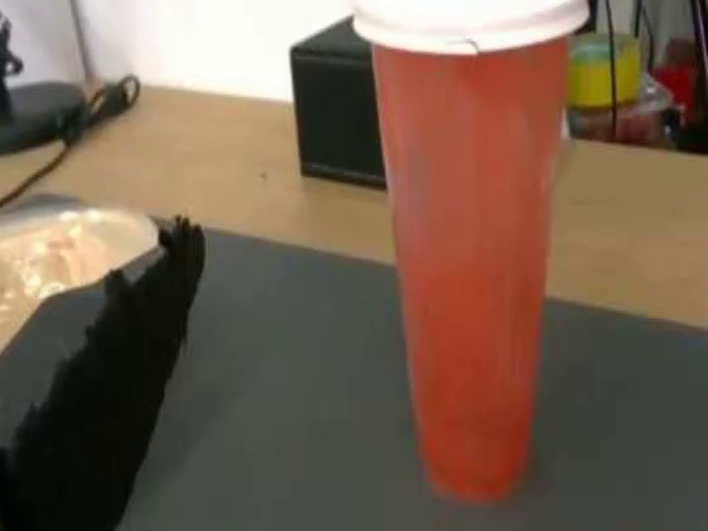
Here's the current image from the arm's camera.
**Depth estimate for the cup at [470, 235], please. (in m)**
About 0.227 m

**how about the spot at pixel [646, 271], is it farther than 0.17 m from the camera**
Yes

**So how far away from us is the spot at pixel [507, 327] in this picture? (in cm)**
About 24.6 cm

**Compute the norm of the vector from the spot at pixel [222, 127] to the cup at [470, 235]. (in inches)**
About 21.3 in

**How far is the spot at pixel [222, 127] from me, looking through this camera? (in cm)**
About 71.9 cm

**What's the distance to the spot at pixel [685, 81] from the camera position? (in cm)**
About 223.9 cm

